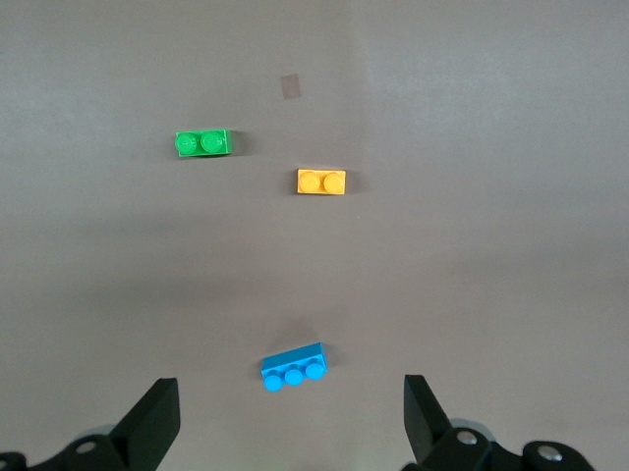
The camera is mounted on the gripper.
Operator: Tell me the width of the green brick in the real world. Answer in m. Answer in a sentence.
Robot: It's about 0.033 m across.
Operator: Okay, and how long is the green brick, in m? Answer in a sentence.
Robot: I'd guess 0.068 m.
